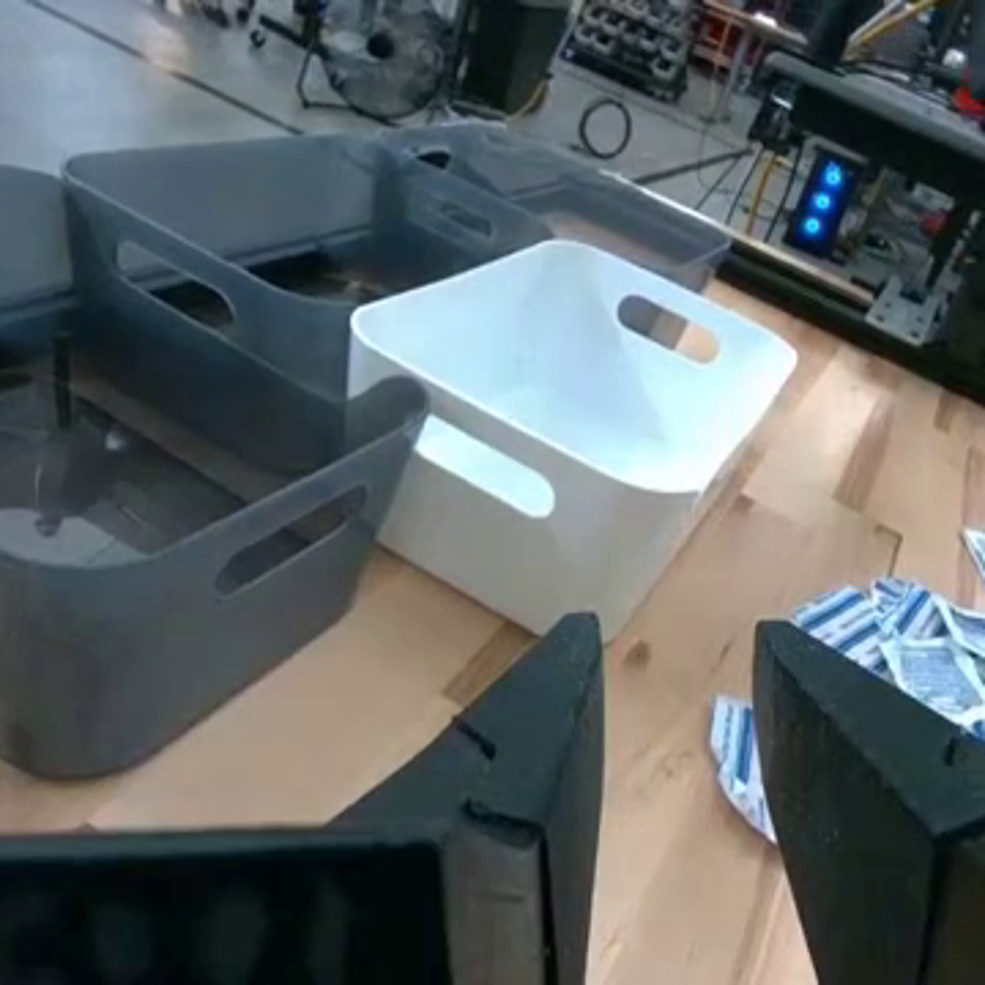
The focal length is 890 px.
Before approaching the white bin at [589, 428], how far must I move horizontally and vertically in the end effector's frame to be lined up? 2.1 cm to the left, 7.5 cm down
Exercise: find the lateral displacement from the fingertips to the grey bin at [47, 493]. 22.5 cm to the left
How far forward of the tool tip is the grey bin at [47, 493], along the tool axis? about 21.8 cm
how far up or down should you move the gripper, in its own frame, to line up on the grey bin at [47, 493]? 6.0 cm down
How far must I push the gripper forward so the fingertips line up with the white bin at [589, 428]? about 36.4 cm
